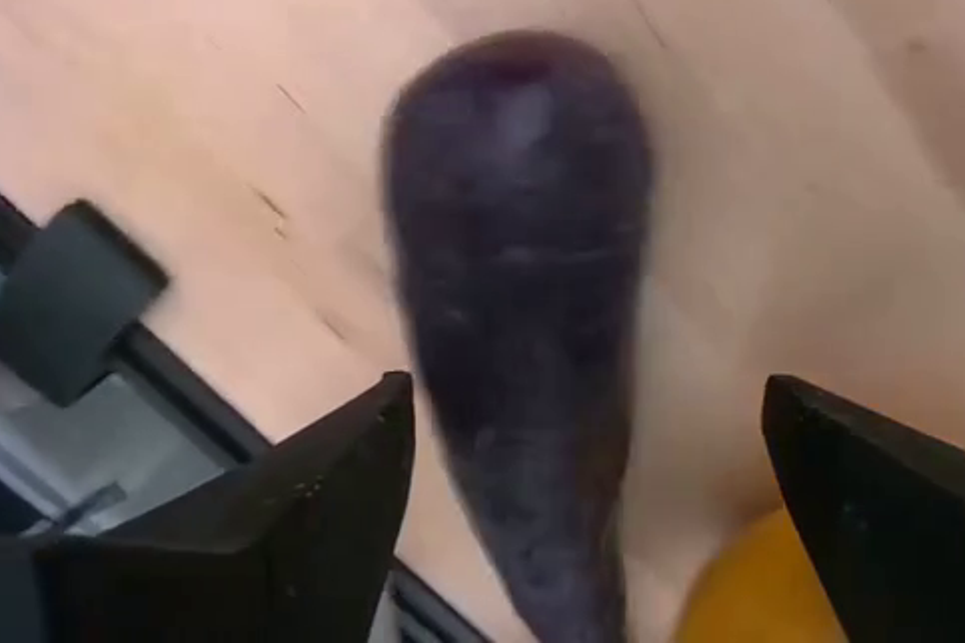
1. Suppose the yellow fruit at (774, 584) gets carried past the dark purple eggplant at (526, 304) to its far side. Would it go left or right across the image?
left
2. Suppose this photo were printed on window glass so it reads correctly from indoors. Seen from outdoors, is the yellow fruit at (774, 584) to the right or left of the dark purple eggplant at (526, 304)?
left
